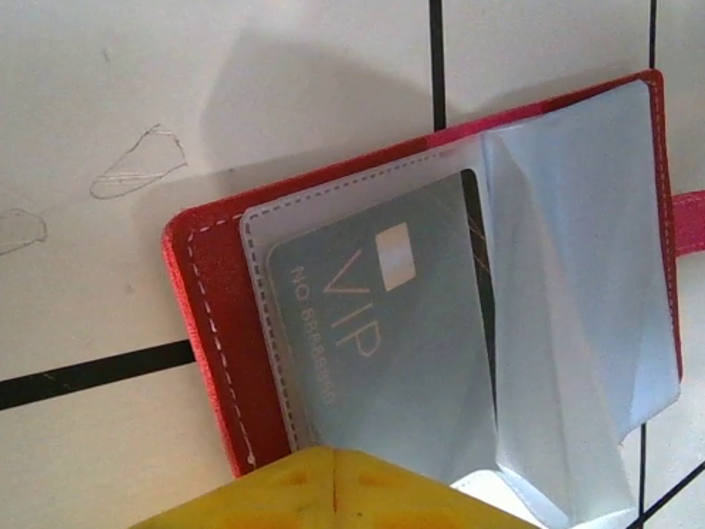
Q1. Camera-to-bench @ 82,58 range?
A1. The bench @ 82,58 sits about 7.4 centimetres away.

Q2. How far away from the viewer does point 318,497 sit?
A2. About 7.3 centimetres from the camera.

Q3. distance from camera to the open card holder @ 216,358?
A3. It's roughly 8.4 centimetres from the lens.

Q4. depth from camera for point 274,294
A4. About 8.8 centimetres.

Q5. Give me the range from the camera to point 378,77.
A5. 10.8 centimetres from the camera.

